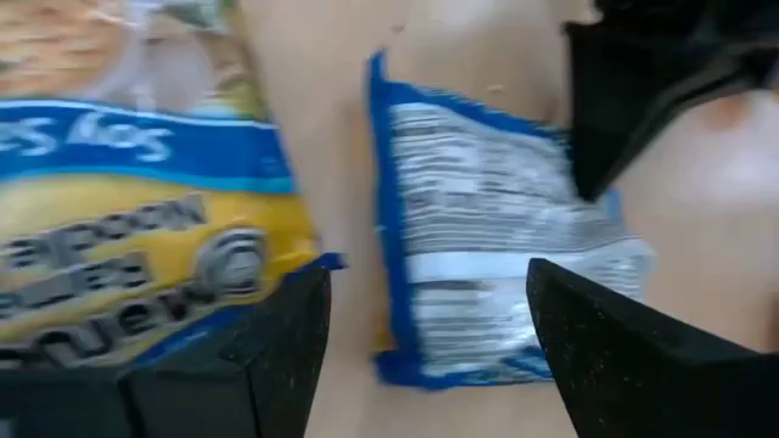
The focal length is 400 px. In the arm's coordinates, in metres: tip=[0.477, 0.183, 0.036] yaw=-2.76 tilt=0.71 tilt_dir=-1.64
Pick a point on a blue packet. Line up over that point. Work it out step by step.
Blue packet: at (499, 245)
Where the gripper would land: (378, 295)
Offset right in the image ≈ 0.049 m
Offset up in the image ≈ 0.021 m
Image right, in the arm's axes = (cos(yaw), sin(yaw)) = (cos(-2.76), sin(-2.76)) = (-0.928, -0.372)
Image up, in the arm's axes = (-sin(yaw), cos(yaw)) = (0.372, -0.928)
Move = offset right × image right + offset up × image up = 0.049 × (-0.928, -0.372) + 0.021 × (0.372, -0.928) = (-0.038, -0.038) m
Goal = tip + move = (0.477, 0.183) + (-0.038, -0.038) = (0.439, 0.145) m
Length of the move = √((-0.038)² + (-0.038)²) = 0.054 m
Lined up before the move (within 0.02 m)? 0.054 ≥ 0.02, so no
